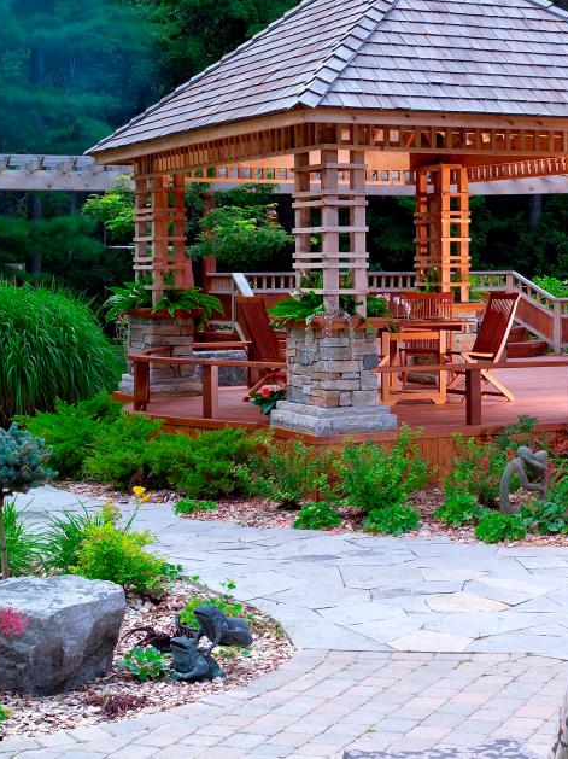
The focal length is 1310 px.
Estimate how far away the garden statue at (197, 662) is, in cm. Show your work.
Endpoints: (170, 672), (223, 672)
Actual size ≈ 23.9 cm
Size in the image = 223 - 170 = 53 px
Depth = focal length * actual size / size in the image = 1310 * 23.9 / 53 = 590.7 cm
